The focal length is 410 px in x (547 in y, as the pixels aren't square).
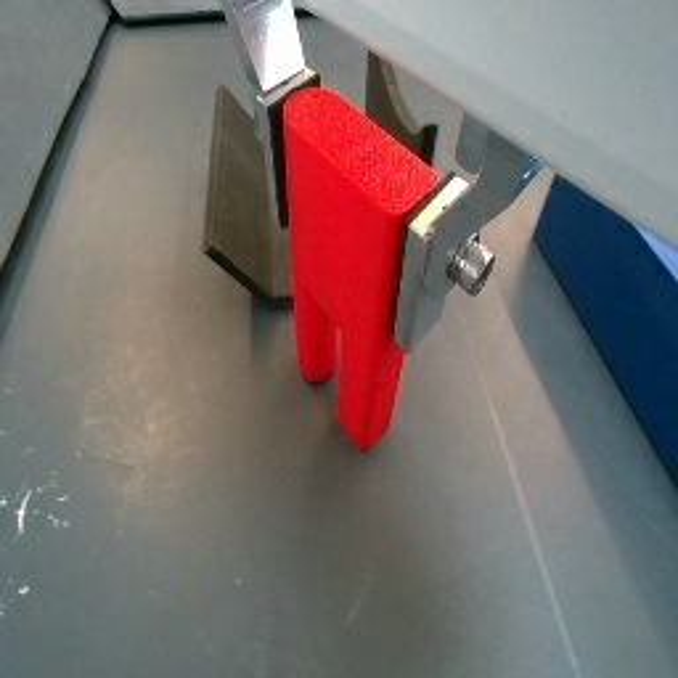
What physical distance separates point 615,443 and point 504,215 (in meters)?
0.12

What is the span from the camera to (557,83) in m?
0.06

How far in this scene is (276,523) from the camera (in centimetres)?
16.7

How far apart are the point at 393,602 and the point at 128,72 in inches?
14.56

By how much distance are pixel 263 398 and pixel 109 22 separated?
0.37 meters

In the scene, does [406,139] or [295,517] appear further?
[406,139]

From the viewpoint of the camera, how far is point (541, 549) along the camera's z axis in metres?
0.16

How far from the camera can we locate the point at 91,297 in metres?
0.23

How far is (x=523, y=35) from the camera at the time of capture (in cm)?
6.4

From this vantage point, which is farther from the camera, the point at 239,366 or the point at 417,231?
the point at 239,366

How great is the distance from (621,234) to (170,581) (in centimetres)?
22.1

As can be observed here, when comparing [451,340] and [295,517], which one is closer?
[295,517]

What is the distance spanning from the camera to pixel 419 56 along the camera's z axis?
0.08 metres

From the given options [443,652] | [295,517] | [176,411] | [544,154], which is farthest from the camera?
[176,411]

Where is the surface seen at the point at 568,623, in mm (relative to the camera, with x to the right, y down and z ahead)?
(86, 78, 149)

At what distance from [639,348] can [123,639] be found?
229mm

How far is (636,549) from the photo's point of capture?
0.16 meters

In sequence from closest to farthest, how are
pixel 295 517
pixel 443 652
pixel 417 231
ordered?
pixel 417 231, pixel 443 652, pixel 295 517

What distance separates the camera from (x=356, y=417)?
0.571 ft

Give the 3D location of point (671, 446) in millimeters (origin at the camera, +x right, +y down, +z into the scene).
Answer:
(144, 34, 173)

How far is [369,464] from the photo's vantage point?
0.588 feet

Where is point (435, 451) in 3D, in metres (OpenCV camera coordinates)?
(0.046, 0.037, 0.182)
